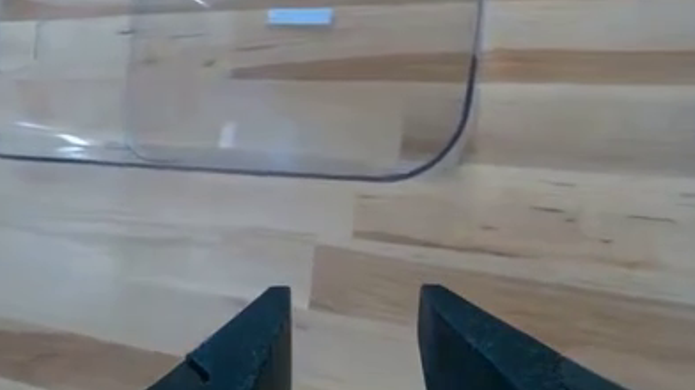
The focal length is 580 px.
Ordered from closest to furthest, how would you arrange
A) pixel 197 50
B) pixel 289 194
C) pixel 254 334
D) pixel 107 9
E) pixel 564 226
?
pixel 254 334
pixel 564 226
pixel 289 194
pixel 197 50
pixel 107 9

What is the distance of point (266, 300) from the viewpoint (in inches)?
3.78

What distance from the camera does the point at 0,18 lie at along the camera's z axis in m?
0.428

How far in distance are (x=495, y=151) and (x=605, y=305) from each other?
3.67 inches

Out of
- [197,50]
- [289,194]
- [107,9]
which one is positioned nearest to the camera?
[289,194]

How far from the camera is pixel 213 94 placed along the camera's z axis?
36.4 centimetres

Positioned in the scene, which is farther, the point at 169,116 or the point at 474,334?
the point at 169,116

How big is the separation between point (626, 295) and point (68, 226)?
1.149 ft

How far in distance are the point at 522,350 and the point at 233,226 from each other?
0.291 metres

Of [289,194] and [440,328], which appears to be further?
[289,194]

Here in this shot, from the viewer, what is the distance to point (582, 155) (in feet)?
0.971

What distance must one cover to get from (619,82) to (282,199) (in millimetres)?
189

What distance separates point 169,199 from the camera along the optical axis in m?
0.369

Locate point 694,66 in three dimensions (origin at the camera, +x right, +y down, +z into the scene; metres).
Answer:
(0.163, -0.061, 0.284)

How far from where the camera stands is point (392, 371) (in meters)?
0.317

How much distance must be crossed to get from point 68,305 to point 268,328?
1.184 ft

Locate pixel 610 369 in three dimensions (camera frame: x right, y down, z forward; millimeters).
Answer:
(127, 85, 285)

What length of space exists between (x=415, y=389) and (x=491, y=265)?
0.079 metres

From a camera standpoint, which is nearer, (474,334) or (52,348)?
(474,334)

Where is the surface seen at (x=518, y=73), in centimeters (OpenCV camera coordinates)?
(8.8, -6.3, 30.8)

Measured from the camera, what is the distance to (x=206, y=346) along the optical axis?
0.077 meters

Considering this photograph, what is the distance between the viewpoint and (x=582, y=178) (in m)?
0.295

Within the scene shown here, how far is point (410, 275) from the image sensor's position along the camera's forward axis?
0.318 metres
